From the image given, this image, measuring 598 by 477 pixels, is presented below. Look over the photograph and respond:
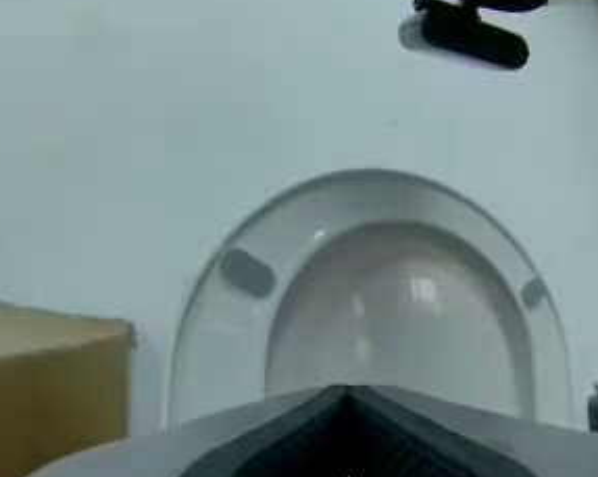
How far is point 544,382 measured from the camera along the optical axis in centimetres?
23.1

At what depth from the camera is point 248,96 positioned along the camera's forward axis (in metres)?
0.504

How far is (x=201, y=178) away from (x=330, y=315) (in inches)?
12.61

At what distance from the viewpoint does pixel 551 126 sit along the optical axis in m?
0.664

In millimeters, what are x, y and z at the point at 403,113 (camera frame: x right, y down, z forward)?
(198, -243, 561)

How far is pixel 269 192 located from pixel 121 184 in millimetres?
219

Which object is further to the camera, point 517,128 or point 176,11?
point 517,128

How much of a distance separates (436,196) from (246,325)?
20.3cm

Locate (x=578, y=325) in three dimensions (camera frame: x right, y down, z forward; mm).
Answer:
(618, 203, 534)

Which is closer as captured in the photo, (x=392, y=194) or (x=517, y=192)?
(x=392, y=194)

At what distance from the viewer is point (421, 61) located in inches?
23.95

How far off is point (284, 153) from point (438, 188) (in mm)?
279

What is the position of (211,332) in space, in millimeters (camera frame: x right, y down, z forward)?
(-58, 62, 203)

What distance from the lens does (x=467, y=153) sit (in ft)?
1.876

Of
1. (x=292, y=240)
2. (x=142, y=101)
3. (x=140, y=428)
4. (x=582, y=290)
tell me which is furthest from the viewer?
(x=582, y=290)

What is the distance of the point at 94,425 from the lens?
26.6cm

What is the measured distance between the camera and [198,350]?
198mm

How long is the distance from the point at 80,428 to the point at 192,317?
17.7cm

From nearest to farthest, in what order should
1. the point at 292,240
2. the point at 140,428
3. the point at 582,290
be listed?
the point at 292,240 → the point at 140,428 → the point at 582,290

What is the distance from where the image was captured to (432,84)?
0.598 metres

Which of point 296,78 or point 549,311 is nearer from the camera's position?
point 549,311

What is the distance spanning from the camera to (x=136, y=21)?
499mm

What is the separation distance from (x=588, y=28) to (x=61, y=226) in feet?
6.751
